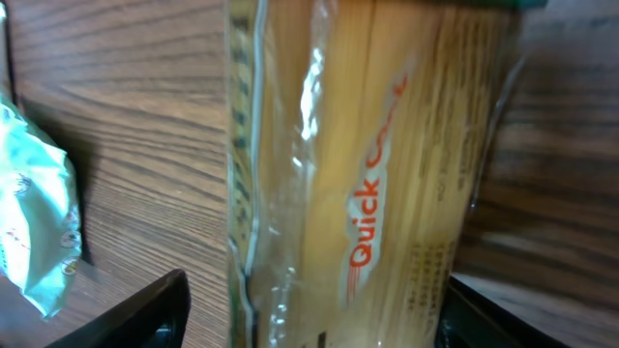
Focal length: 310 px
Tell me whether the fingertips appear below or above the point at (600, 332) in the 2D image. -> above
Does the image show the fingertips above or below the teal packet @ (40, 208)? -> below
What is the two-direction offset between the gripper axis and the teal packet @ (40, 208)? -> left: 0.154 meters, then down: 0.022 meters
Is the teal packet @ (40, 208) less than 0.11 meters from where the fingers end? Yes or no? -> no
